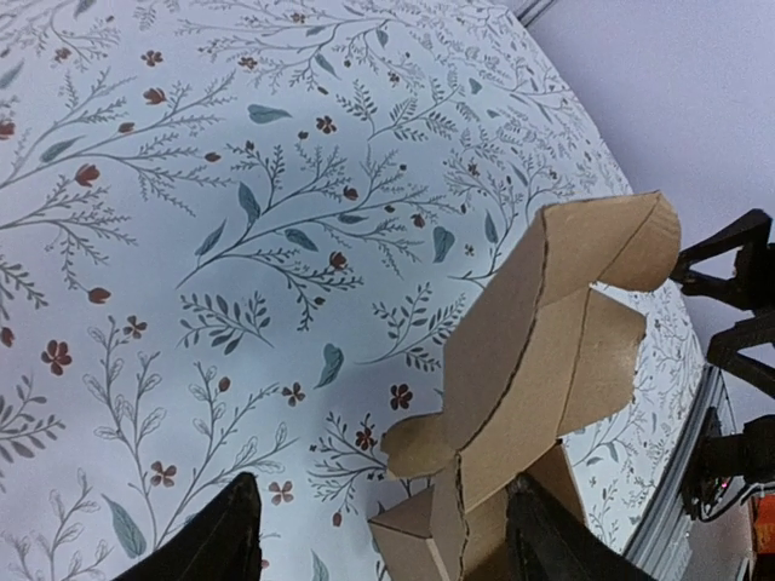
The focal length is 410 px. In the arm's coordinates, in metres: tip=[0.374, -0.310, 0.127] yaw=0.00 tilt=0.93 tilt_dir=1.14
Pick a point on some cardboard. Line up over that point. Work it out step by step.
Cardboard: at (541, 354)
Where the gripper would land: (264, 465)
Error right in the picture ≈ 0.095 m
Error up in the picture ≈ 0.051 m
Picture right, in the arm's axes = (cos(yaw), sin(yaw)) = (cos(0.00), sin(0.00)) = (1.000, 0.000)
Picture up, in the arm's axes = (-sin(yaw), cos(yaw)) = (0.000, 1.000)
Move = error right × picture right + error up × picture up = 0.095 × (1.000, 0.000) + 0.051 × (0.000, 1.000) = (0.095, 0.051) m
New position = tip + move = (0.374, -0.310) + (0.095, 0.051) = (0.469, -0.259) m
Length of the move = √(0.095² + 0.051²) = 0.108 m
Lined up already (within 0.02 m)? 0.108 ≥ 0.02, so no
